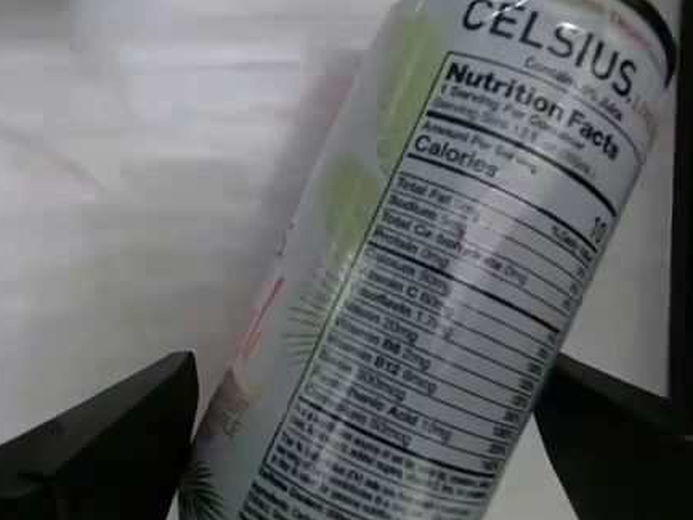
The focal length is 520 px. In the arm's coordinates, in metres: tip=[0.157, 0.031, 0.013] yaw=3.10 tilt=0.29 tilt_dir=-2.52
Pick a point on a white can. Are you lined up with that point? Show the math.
White can: pixel (454, 272)
Where the gripper would land: (372, 375)
Gap right in the picture ≈ 0.000 m
Gap up in the picture ≈ 0.028 m
Picture right, in the arm's axes = (cos(yaw), sin(yaw)) = (cos(3.10), sin(3.10)) = (-0.999, 0.042)
Picture up, in the arm's axes = (-sin(yaw), cos(yaw)) = (-0.042, -0.999)
Move = gap right × picture right + gap up × picture up = 0.000 × (-0.999, 0.042) + 0.028 × (-0.042, -0.999) = (-0.001, -0.028) m
Target = tip + move = (0.157, 0.031) + (-0.001, -0.028) = (0.156, 0.003) m
Length of the move = √((-0.001)² + (-0.028)²) = 0.028 m
Lined up (within 0.02 m)? 0.028 ≥ 0.02, so no
